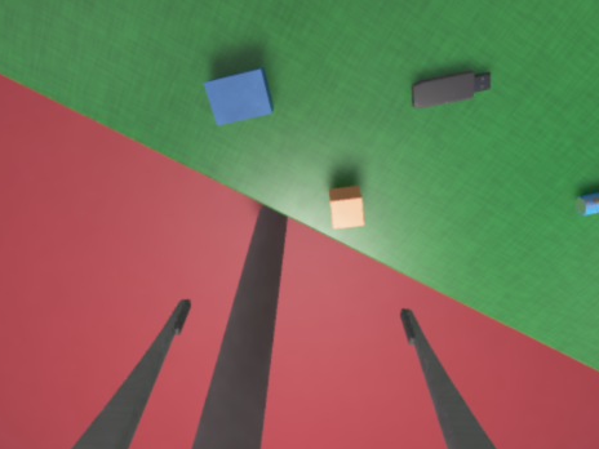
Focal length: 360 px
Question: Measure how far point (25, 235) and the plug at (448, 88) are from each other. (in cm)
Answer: 131.7 cm

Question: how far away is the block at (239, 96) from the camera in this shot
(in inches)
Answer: 9.1 in

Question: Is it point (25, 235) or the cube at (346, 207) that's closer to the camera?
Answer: the cube at (346, 207)

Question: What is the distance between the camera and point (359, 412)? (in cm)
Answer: 149.4 cm

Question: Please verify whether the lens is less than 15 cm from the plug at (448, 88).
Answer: no

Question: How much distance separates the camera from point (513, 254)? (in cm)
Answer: 30.3 cm

